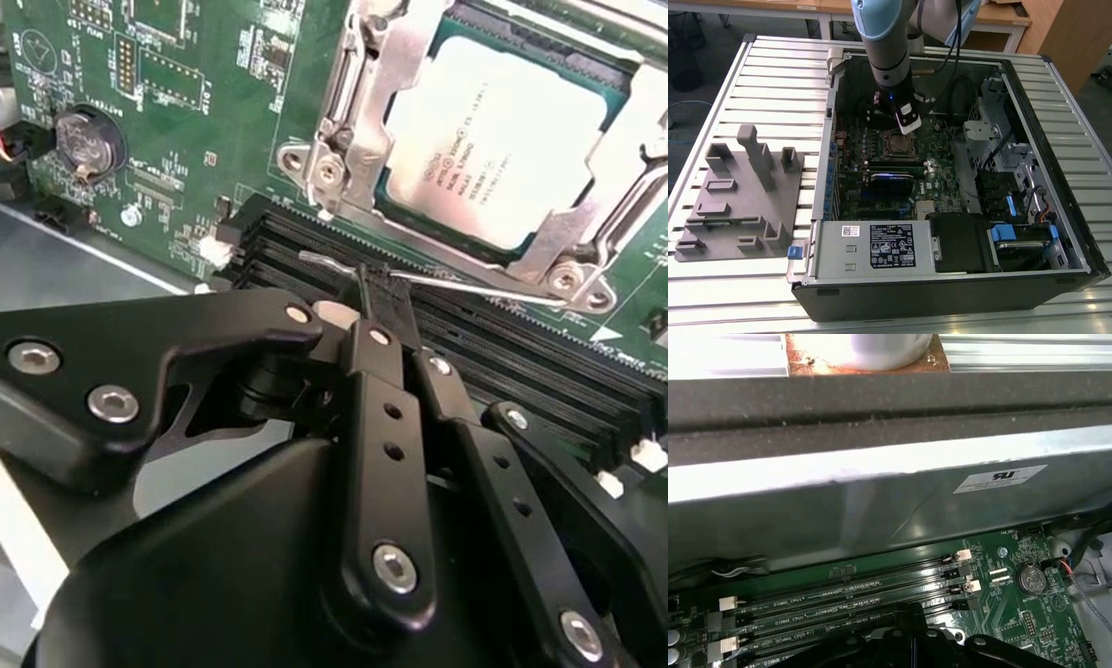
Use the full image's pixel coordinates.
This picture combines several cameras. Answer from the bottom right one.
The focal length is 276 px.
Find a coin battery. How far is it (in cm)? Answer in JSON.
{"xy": [1028, 577], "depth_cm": 19.8}
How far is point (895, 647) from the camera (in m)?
0.098
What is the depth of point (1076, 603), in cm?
22.0
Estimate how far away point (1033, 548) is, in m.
0.214
